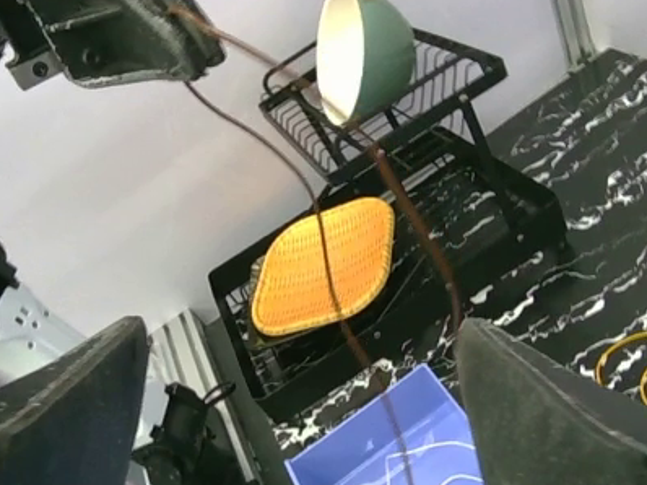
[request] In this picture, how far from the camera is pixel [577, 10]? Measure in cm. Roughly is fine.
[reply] 95
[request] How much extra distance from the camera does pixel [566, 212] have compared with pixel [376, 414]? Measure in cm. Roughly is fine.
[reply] 15
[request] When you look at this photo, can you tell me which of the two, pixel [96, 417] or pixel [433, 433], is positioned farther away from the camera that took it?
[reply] pixel [433, 433]
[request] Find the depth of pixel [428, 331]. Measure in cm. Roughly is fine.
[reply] 74
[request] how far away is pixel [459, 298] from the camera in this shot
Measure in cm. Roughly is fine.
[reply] 72
